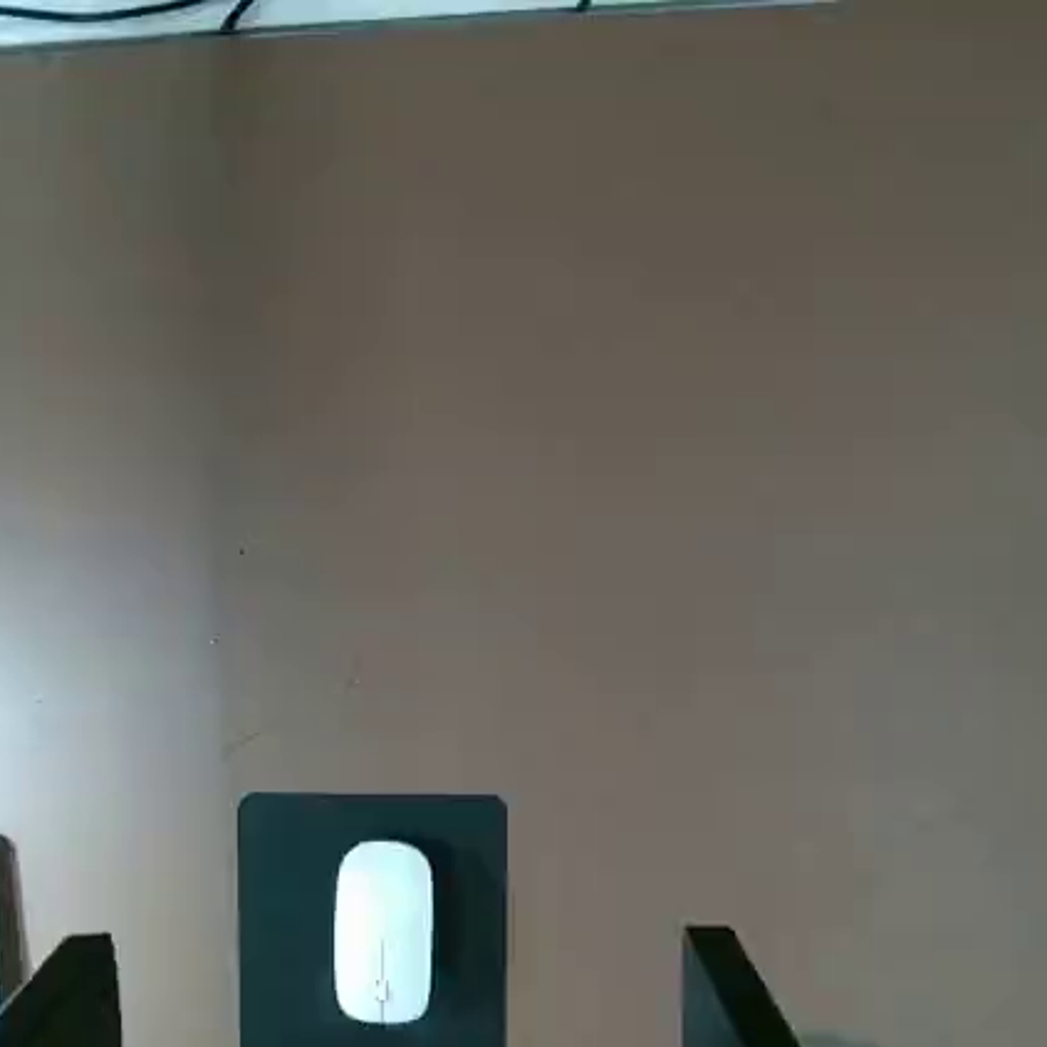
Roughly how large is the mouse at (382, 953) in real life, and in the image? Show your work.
True size ≈ 11.1 cm
Endpoints: (382, 840), (382, 1023)
Size in pixels = 1023 − 840 = 183 px
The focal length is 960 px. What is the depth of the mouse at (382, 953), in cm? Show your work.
Depth = focal length × true size / size in pixels = 960 × 11.1 / 183 = 58.2 cm
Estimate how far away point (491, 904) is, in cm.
58.4
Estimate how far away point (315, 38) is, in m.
0.559
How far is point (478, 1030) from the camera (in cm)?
58.8
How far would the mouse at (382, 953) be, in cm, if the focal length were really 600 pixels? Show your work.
Depth = focal length × true size / size in pixels = 600 × 11.1 / 183 = 36.4 cm
